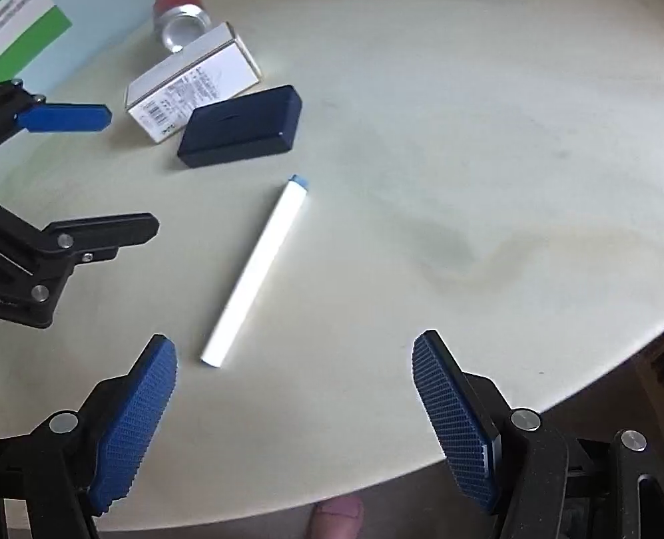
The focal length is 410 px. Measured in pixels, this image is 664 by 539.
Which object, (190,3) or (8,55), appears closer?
(190,3)

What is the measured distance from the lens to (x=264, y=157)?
0.277 m

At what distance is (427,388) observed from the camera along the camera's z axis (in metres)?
0.105

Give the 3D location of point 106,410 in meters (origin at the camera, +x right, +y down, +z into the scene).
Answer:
(-0.049, 0.032, 0.077)

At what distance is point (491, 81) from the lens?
0.242m

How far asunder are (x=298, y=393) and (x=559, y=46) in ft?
0.964

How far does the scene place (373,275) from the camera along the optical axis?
0.213 m

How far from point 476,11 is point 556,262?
0.231m

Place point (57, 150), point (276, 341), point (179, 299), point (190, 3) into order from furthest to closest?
point (57, 150), point (190, 3), point (179, 299), point (276, 341)

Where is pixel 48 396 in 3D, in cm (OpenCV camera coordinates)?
(-20.8, 10.1, 24.3)

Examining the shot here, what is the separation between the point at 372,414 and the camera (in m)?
0.183

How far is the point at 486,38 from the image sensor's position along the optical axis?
0.261m

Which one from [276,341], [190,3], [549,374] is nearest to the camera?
[549,374]

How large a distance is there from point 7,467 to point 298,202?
213mm

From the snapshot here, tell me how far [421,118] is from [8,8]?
675 millimetres

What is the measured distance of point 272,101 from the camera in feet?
0.897

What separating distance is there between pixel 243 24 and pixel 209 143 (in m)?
0.212

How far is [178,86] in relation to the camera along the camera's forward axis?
29.6 centimetres

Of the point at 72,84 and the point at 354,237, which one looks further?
the point at 72,84

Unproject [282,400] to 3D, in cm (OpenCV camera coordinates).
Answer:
(-2.4, 6.7, 20.0)

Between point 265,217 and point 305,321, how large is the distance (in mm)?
76

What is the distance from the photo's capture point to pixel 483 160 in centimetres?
22.0

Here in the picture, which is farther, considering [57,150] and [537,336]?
[57,150]
